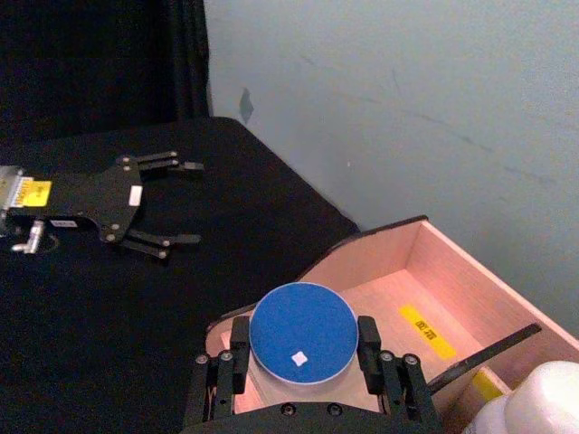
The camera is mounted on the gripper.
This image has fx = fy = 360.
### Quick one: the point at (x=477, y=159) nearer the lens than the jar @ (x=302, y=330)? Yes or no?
no

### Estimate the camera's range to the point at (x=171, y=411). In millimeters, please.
approximately 289 mm

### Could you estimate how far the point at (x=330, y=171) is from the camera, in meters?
approximately 0.532 m

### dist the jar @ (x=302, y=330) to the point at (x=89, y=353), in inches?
approximately 10.5 in

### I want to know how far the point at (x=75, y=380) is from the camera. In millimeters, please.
approximately 305 mm

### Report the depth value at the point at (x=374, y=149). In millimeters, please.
approximately 437 mm

